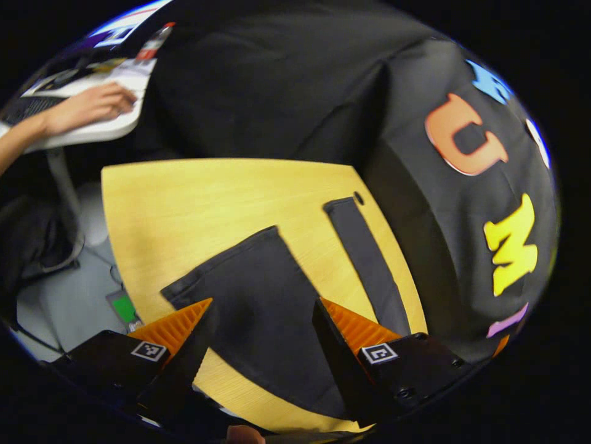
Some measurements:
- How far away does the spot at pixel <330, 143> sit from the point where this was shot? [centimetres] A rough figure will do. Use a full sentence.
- The spot at pixel <330, 143> appears at a camera distance of 71 centimetres.
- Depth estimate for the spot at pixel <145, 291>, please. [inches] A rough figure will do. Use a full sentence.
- The depth of the spot at pixel <145, 291> is 4 inches.
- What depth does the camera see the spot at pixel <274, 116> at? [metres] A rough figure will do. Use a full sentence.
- Looking through the camera, the spot at pixel <274, 116> is about 0.63 metres away.
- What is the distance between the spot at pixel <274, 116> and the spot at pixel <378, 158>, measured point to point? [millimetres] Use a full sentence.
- The distance of the spot at pixel <274, 116> from the spot at pixel <378, 158> is about 402 millimetres.
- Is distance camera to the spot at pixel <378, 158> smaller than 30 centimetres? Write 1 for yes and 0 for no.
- 0
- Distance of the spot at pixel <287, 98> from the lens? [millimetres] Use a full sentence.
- Measured from the camera, the spot at pixel <287, 98> is 572 millimetres away.
